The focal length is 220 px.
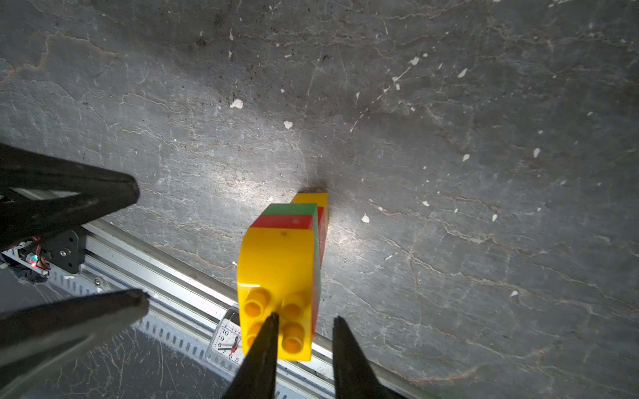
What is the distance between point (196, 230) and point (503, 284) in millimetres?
324

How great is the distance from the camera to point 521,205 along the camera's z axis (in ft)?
0.63

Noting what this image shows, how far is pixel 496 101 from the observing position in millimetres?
174

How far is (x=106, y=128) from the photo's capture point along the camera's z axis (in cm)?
24.2

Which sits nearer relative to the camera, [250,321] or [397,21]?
[250,321]

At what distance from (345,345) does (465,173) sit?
18.2 cm

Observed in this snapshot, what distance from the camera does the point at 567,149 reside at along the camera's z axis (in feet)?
0.57

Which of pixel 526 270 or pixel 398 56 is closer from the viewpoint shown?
pixel 398 56

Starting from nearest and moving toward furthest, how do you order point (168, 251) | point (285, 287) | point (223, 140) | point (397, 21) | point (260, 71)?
1. point (285, 287)
2. point (397, 21)
3. point (260, 71)
4. point (223, 140)
5. point (168, 251)

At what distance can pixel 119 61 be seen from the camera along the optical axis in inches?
8.55

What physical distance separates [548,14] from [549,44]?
1.8 cm

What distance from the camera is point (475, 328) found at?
234mm

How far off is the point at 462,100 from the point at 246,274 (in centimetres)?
19.9

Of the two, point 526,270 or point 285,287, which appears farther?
point 526,270

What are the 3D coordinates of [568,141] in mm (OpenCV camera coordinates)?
(203, -43, 174)

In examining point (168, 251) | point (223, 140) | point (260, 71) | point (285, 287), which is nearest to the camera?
point (285, 287)

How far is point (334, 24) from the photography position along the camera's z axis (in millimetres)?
178

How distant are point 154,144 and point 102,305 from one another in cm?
21.4

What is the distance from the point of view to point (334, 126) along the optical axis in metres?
0.20

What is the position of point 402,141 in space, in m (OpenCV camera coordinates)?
(0.083, -0.047, 0.194)

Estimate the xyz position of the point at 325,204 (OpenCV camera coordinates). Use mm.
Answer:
(15, 3, 197)

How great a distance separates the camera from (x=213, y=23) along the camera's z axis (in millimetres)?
193

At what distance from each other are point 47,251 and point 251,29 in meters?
0.37
